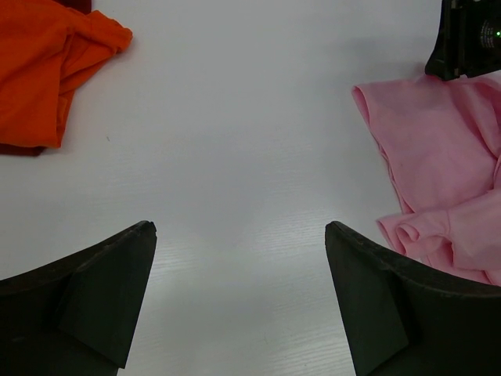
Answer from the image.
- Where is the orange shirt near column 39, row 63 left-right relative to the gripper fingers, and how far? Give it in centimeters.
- 22.5 centimeters to the left.
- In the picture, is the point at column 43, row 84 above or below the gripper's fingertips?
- Above.
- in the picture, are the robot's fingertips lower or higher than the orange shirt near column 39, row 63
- Lower.
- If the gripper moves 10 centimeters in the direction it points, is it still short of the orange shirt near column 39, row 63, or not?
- Yes.
